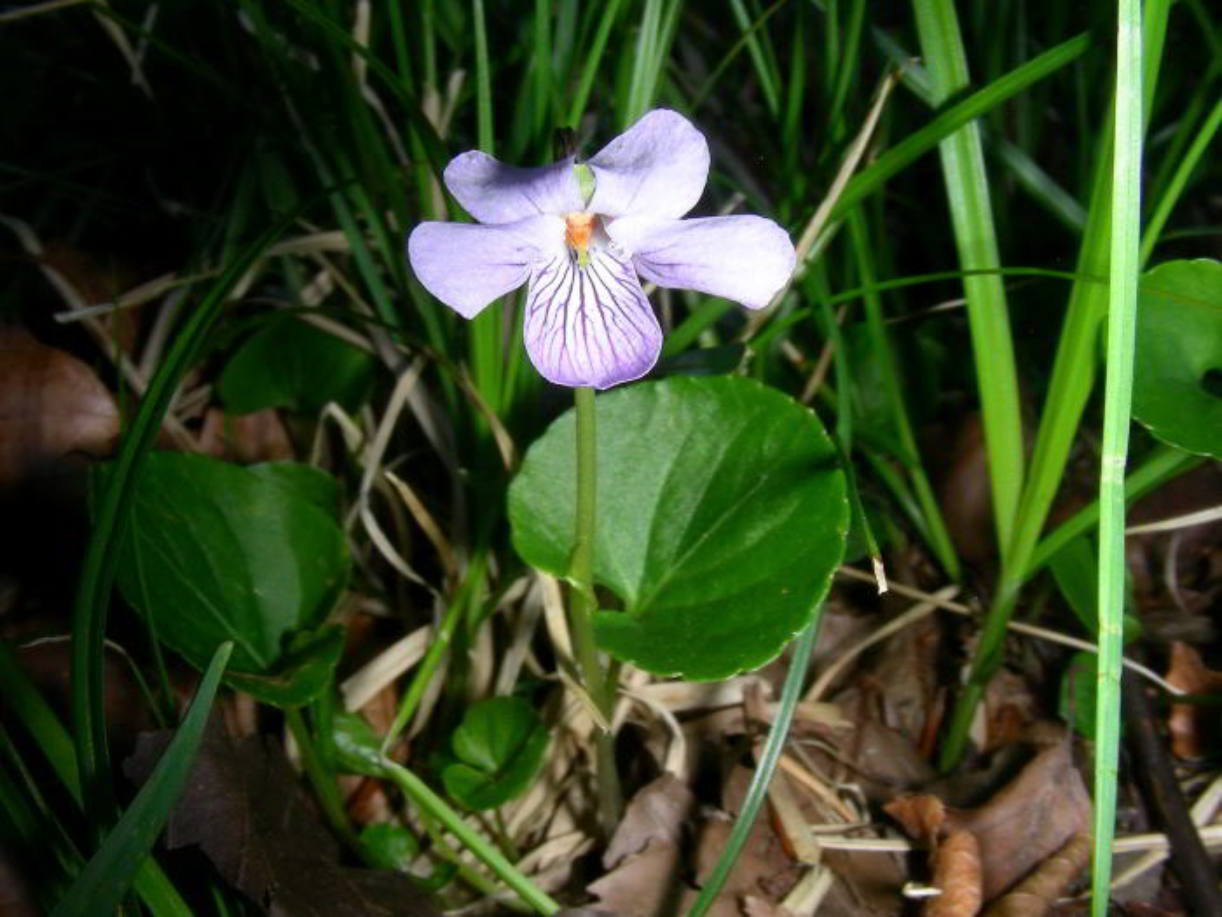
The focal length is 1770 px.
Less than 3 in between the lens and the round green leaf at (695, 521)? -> no
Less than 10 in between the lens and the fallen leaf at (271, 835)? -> yes
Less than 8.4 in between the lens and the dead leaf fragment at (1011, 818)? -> yes
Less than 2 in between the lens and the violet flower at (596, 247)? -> no
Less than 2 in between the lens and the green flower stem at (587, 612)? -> no
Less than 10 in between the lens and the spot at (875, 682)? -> yes
